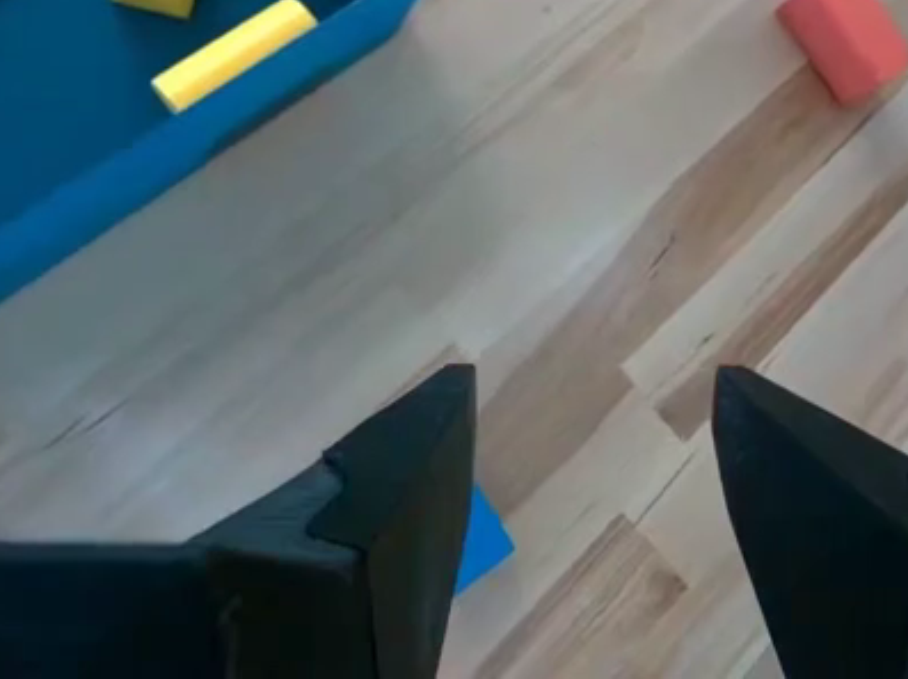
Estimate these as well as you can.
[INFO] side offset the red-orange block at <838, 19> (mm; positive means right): 130
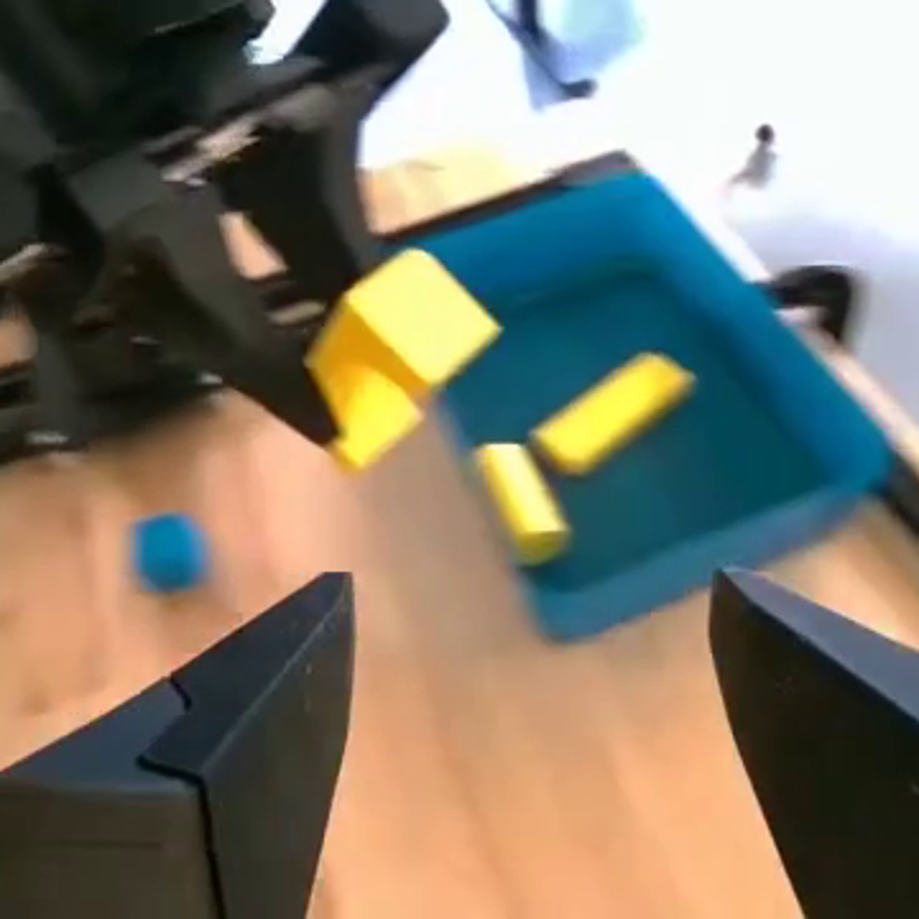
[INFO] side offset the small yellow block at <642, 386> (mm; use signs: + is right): 93
